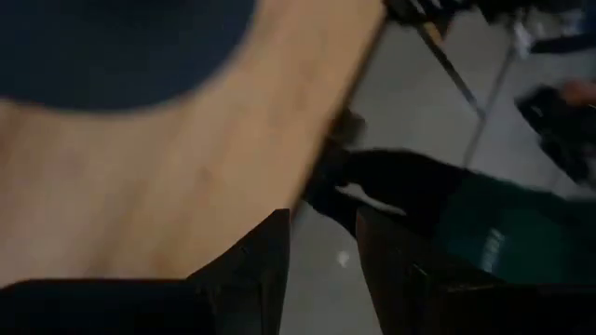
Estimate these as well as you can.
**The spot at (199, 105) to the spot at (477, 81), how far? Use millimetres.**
Roughly 2491mm.

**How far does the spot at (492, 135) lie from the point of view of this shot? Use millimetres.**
Depth: 2544mm.

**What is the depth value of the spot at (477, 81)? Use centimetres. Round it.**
Depth: 229cm.

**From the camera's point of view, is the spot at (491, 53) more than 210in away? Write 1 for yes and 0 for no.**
0

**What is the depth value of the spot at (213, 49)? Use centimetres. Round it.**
Looks like 37cm.

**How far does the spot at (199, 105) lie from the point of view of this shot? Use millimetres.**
375mm from the camera.

